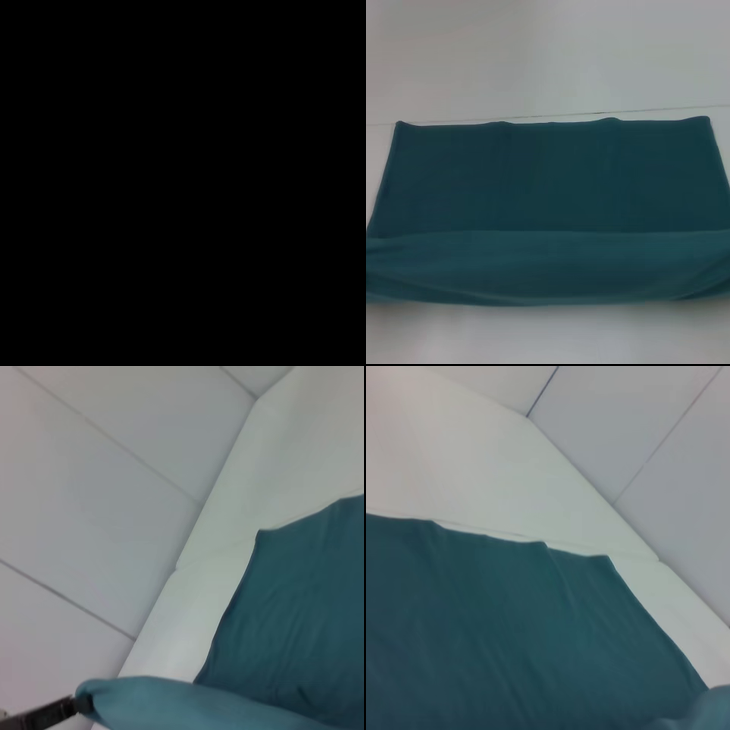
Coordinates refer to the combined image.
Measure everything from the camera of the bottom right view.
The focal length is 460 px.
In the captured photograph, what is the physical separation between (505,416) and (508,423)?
50 millimetres

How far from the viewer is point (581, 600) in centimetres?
60.3

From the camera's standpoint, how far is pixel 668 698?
1.783 ft

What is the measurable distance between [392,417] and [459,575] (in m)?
0.363

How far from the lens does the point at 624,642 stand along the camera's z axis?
585 mm

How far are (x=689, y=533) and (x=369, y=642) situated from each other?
2.638 feet

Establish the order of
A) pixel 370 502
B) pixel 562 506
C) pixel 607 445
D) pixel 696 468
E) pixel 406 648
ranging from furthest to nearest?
pixel 607 445
pixel 696 468
pixel 562 506
pixel 370 502
pixel 406 648

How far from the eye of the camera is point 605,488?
1.152m

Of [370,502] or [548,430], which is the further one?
[548,430]

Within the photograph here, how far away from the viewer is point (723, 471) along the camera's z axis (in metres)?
0.978

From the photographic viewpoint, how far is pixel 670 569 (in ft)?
3.302

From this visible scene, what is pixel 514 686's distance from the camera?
15.60 inches

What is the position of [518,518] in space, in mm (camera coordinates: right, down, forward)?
(-45, -45, 708)

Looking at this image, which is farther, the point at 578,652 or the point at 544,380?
the point at 544,380

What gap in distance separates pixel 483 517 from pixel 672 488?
558 millimetres

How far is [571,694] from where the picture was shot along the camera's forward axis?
17.29 inches

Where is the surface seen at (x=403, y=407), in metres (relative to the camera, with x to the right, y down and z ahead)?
(-0.243, -0.237, 0.781)
